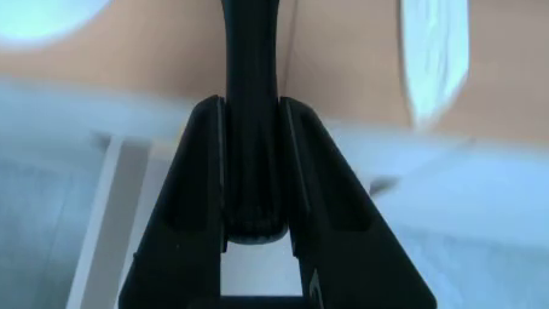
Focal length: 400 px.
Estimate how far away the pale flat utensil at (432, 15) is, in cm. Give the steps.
True size ~ 5.0 cm
Endpoints: (400, 16), (469, 15)
Size in pixels = sqrt((469 - 400)**2 + (16 - 15)**2) = 69 px
Distance from the camera = focal length * true size / size in pixels = 400 * 5.0 / 69 = 29.0 cm
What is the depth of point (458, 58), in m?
0.274
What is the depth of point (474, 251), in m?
0.932
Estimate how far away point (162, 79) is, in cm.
29.4
